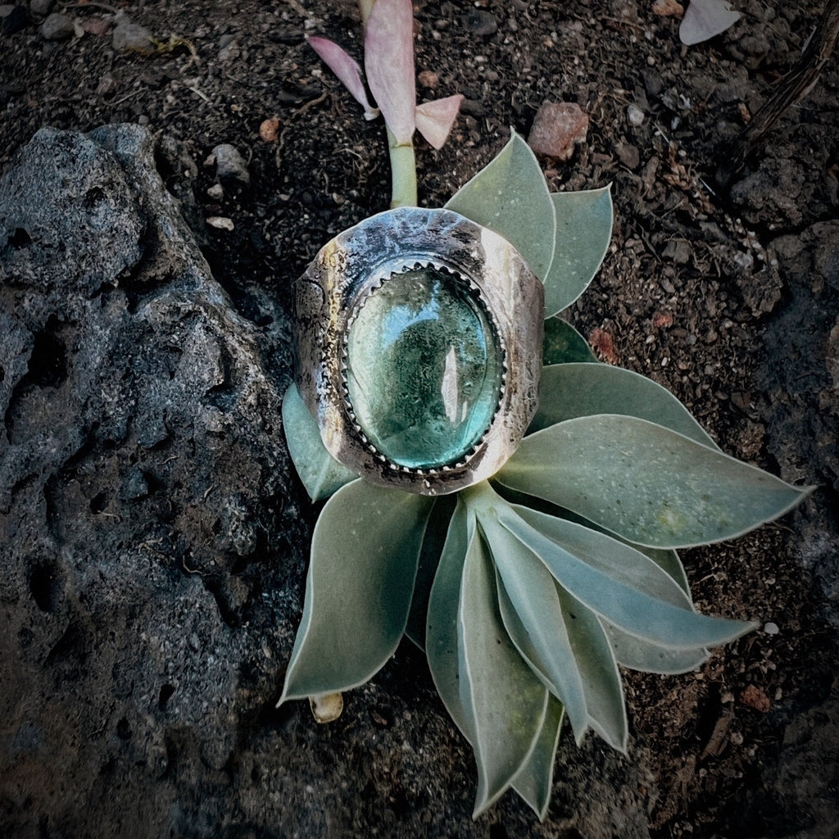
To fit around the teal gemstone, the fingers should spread 16 millimetres.
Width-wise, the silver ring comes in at 26 millimetres.
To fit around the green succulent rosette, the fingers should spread 66 millimetres.
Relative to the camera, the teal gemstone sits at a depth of 123 millimetres.
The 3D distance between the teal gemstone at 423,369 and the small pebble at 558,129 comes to 49 millimetres.
